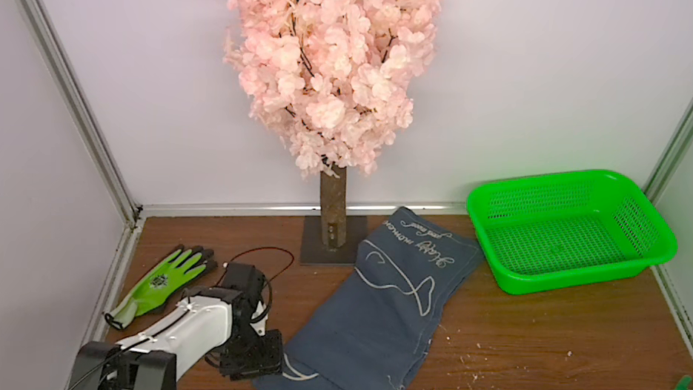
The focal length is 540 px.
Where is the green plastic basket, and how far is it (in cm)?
(564, 230), 119.0 cm
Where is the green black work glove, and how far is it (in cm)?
(176, 269), 111.5 cm
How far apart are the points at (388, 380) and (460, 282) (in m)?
0.267
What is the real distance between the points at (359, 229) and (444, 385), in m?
0.403
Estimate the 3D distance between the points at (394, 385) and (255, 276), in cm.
31.2
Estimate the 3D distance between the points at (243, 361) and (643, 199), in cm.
89.9
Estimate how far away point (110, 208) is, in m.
1.223
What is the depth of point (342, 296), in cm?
107.7
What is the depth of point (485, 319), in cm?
104.4
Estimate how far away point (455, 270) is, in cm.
111.2
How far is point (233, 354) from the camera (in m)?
0.804
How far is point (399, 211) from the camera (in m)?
1.221
